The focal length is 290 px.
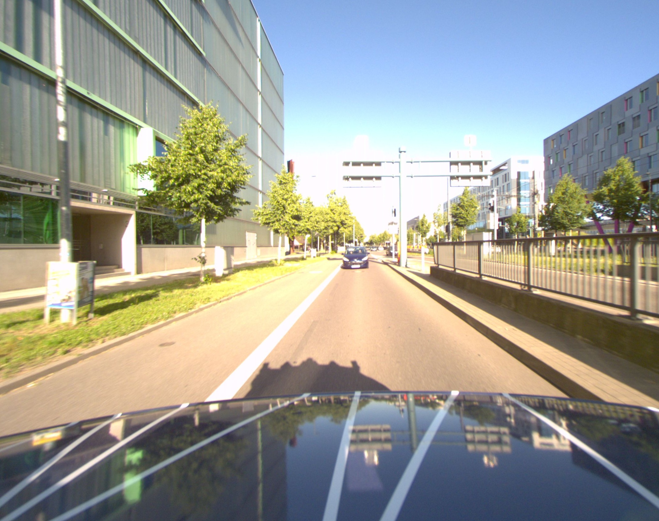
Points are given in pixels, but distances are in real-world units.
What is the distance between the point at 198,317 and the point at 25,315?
371 cm

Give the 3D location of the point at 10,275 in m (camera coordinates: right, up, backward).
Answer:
(-9.69, -0.43, -9.93)

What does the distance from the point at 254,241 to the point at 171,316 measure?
2319 cm

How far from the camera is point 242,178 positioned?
11.3 metres

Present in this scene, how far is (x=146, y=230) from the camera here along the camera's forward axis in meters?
22.2

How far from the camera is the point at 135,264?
1482 centimetres

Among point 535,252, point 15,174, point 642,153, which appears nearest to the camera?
point 535,252

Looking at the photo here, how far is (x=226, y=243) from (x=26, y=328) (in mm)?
18048

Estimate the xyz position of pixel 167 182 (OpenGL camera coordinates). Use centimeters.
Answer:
(-545, 266, -1034)

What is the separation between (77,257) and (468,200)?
28.7 m

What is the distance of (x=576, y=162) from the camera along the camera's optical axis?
183ft

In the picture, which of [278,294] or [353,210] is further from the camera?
[353,210]

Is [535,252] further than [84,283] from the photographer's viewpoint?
No

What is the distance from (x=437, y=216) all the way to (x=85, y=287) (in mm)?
37533

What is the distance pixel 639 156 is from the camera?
4214 centimetres

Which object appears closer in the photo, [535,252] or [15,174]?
[535,252]

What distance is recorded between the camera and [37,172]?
1058 centimetres

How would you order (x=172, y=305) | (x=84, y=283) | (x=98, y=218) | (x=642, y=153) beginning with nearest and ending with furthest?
1. (x=84, y=283)
2. (x=172, y=305)
3. (x=98, y=218)
4. (x=642, y=153)

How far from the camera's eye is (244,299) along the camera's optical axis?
9.81 m

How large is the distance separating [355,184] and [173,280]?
11499mm

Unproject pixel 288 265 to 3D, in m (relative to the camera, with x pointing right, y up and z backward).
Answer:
(-3.00, -0.34, -22.87)

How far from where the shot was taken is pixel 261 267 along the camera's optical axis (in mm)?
20049

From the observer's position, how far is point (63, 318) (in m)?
6.22
